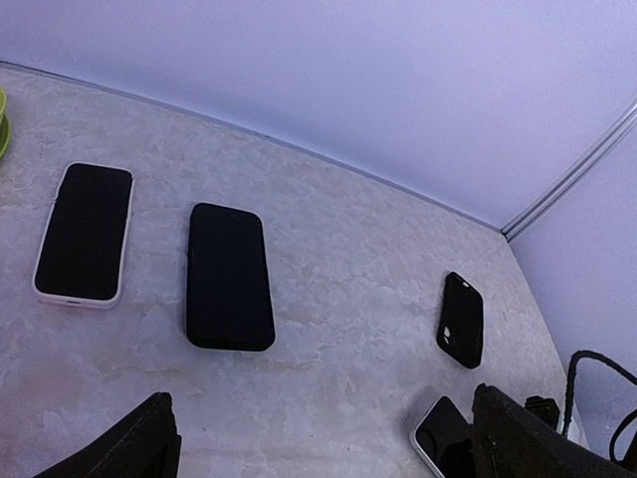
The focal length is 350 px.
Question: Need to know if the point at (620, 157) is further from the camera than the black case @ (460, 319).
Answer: yes

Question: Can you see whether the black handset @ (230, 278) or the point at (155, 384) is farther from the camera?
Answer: the black handset @ (230, 278)

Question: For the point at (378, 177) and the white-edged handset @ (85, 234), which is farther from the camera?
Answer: the point at (378, 177)

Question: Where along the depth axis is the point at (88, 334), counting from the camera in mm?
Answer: 218 mm

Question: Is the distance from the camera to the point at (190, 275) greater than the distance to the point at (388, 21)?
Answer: no

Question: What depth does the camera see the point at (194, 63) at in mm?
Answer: 420 mm

